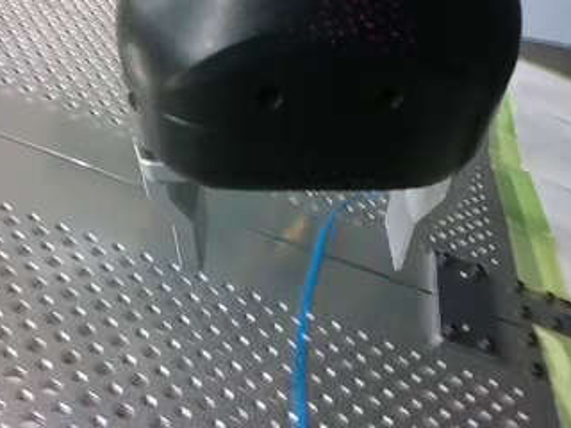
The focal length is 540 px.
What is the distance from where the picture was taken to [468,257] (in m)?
0.492

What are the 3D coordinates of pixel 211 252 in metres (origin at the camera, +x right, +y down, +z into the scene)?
(-0.054, 0.028, 0.392)

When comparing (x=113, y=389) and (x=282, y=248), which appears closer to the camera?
(x=113, y=389)

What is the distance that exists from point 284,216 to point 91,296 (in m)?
0.177

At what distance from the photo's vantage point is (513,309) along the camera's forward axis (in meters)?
0.457

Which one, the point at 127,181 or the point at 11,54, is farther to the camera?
the point at 11,54

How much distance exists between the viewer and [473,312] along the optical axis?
434 millimetres

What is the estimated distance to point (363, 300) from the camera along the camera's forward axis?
0.408 metres

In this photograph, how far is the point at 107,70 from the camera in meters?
0.528

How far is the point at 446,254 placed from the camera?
47.8cm

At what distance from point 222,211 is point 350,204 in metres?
0.127

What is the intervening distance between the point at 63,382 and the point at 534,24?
104.2 cm

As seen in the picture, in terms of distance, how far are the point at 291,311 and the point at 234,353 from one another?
0.195 feet

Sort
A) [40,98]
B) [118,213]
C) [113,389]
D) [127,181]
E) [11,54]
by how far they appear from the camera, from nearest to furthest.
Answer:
[113,389] < [118,213] < [127,181] < [40,98] < [11,54]

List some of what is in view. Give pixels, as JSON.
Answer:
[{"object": "blue cable", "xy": [307, 298]}]

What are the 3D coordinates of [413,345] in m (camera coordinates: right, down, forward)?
(0.091, 0.094, 0.390)

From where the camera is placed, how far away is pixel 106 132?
0.454 metres

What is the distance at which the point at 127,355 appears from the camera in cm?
30.9
